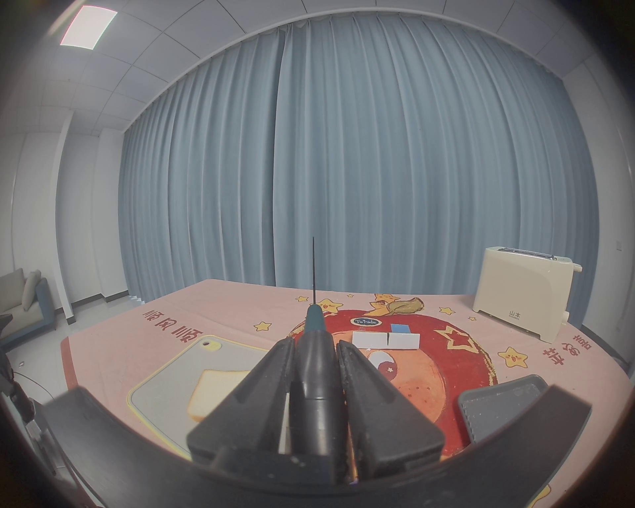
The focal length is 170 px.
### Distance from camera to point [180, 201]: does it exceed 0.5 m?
Yes

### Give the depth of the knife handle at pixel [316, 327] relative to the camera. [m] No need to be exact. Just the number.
0.09

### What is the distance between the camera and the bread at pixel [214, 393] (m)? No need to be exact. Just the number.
0.15

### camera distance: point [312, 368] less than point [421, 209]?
Yes

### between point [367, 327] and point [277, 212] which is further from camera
point [277, 212]

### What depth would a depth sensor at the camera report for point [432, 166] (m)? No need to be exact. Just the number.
0.80

